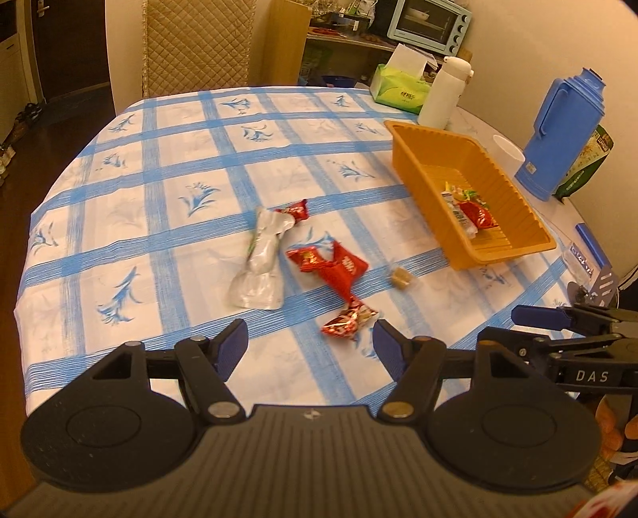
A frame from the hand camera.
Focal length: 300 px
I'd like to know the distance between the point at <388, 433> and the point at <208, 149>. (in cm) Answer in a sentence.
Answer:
From the point at <388, 433> to the point at <208, 149> it is 43.4 cm.
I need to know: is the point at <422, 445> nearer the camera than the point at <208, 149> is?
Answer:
yes
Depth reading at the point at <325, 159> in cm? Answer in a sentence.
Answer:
The camera sees the point at <325, 159> at a depth of 43.6 cm.
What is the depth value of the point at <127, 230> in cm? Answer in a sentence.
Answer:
The range from the camera to the point at <127, 230> is 29.3 cm.
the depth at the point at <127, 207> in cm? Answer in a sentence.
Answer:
In this image, the depth of the point at <127, 207> is roughly 31.1 cm.
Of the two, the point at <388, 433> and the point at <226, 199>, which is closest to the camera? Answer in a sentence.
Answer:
Checking the point at <388, 433> against the point at <226, 199>, the one with less depth is the point at <388, 433>.
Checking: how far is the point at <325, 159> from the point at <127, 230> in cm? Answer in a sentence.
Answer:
The point at <325, 159> and the point at <127, 230> sit about 29.5 cm from each other.
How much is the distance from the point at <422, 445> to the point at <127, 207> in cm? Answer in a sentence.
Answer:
The distance of the point at <422, 445> from the point at <127, 207> is about 37.3 cm.
